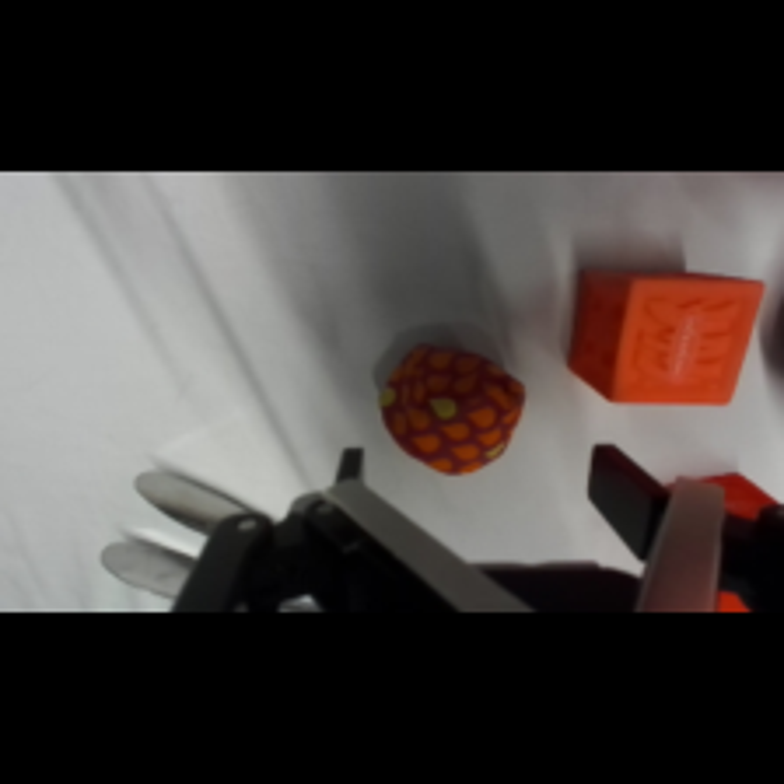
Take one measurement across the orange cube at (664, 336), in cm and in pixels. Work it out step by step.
Physical size ≈ 5.8 cm
Opposite edges: (660, 402), (668, 273)
Size in pixels = sqrt((668 - 660)^2 + (402 - 273)^2) = 129 px
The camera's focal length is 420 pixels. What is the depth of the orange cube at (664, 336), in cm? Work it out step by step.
Depth = focal length * physical size / size in pixels = 420 * 5.8 / 129 = 18.9 cm
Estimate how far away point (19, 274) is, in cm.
22.3
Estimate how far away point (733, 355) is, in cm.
18.8
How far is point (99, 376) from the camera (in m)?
0.241
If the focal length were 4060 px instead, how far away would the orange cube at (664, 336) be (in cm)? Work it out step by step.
Depth = focal length * physical size / size in pixels = 4060 * 5.8 / 129 = 182.5 cm
